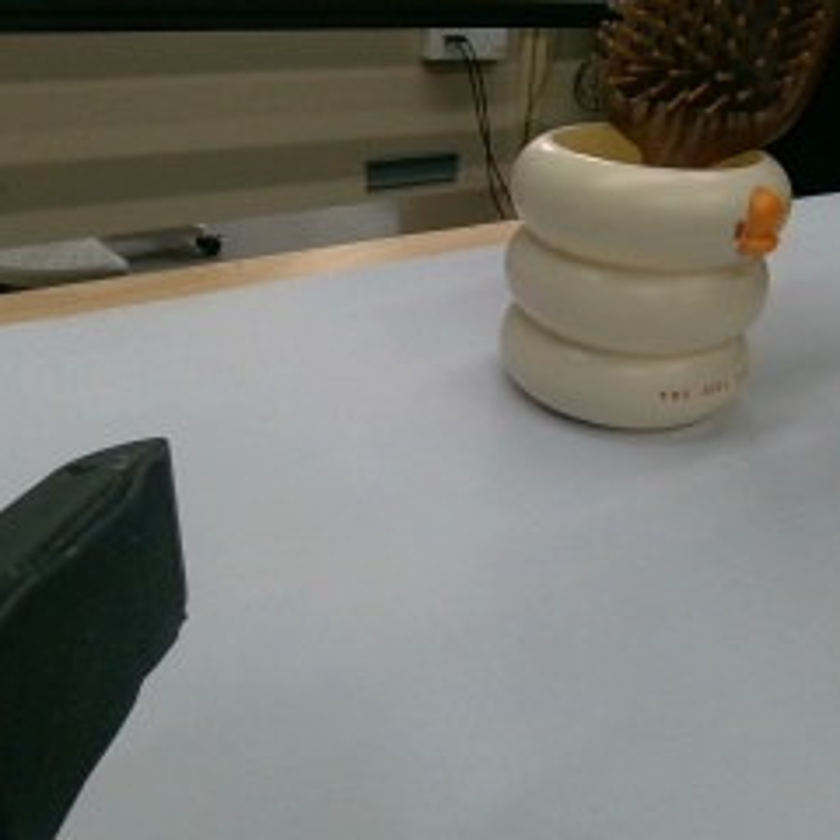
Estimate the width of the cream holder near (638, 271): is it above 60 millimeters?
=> yes
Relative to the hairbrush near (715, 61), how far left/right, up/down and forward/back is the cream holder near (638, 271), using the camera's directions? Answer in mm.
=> left 29, down 76, back 5
